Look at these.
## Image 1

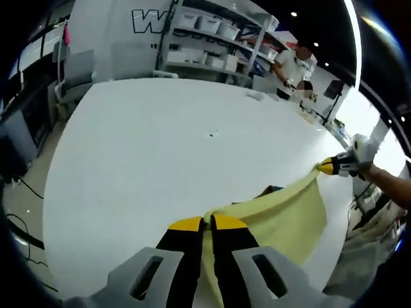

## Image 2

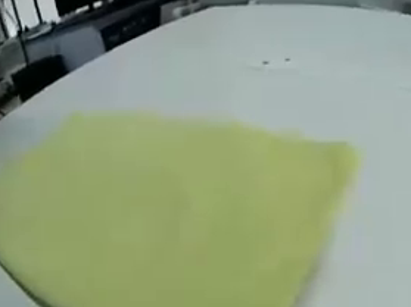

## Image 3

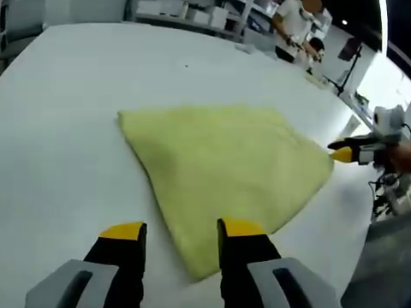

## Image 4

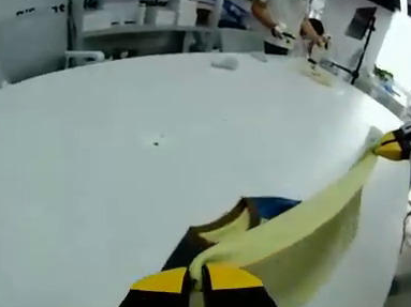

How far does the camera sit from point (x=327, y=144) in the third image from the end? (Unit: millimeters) around 258 mm
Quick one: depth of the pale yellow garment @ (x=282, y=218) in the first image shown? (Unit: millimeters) around 210 mm
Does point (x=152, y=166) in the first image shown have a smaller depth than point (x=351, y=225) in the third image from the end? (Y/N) N
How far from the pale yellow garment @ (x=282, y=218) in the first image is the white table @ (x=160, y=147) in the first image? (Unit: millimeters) around 311 mm
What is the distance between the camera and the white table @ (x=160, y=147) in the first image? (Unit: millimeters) around 315 mm
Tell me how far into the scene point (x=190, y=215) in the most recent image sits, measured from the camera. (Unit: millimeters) around 368 mm
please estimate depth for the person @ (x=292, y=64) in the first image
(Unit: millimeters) around 1138 mm
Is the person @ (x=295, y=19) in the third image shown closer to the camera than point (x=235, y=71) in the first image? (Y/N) Y
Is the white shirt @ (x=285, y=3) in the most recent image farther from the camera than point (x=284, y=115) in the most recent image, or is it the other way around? the white shirt @ (x=285, y=3) in the most recent image
